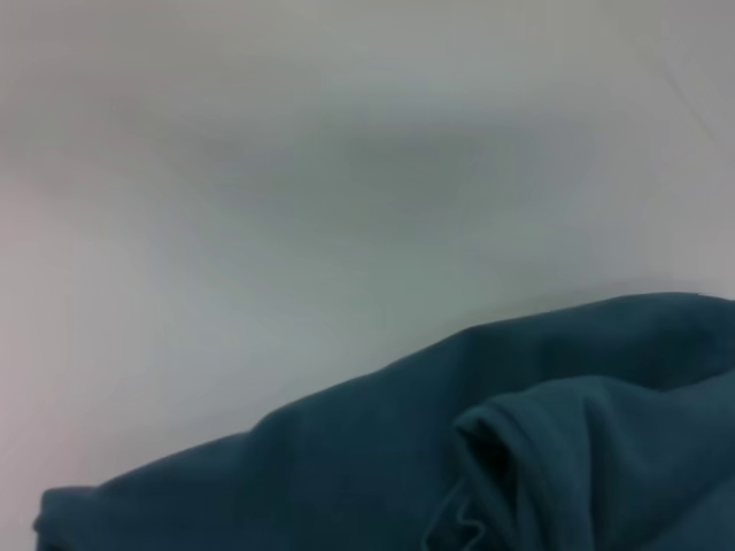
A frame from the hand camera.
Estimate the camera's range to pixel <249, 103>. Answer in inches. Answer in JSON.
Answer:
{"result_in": 12.3}
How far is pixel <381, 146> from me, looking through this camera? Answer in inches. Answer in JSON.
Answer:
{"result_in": 12.6}
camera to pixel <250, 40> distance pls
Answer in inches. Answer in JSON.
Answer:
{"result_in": 13.2}
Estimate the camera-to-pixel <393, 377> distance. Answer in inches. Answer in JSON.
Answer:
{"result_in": 10.2}
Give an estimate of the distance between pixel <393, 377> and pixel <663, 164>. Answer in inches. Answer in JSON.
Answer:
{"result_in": 8.1}
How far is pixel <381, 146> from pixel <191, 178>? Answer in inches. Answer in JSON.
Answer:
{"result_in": 3.5}
